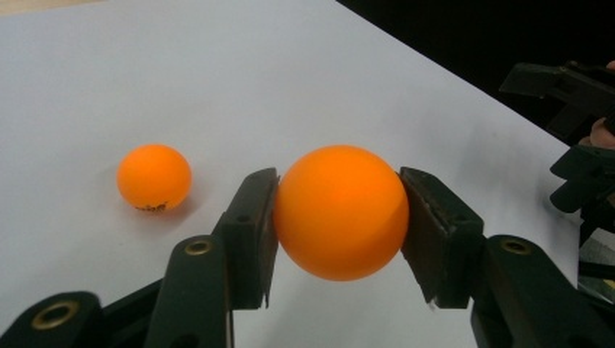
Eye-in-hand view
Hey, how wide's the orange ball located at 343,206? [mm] Just about 33 mm.
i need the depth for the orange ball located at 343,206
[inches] 2.7 in, roughly.
